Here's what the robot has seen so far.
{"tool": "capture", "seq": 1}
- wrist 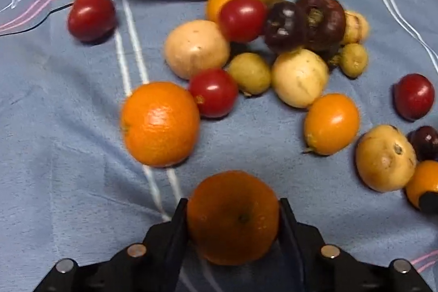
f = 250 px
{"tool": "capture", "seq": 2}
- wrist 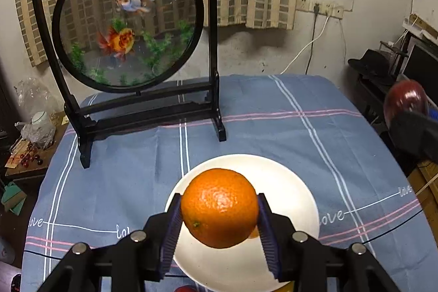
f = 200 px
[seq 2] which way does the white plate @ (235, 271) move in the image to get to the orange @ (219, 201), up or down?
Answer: Up
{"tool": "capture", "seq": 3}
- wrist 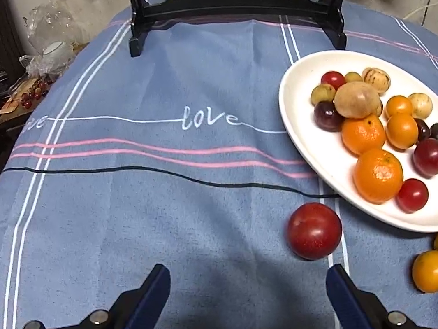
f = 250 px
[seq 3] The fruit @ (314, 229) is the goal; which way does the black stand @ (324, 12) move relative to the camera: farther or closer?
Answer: Closer
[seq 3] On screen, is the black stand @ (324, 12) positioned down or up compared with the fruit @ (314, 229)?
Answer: Up
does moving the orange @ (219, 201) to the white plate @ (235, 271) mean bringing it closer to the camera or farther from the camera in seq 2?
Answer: Farther
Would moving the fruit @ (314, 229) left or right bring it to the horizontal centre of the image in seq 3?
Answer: Left
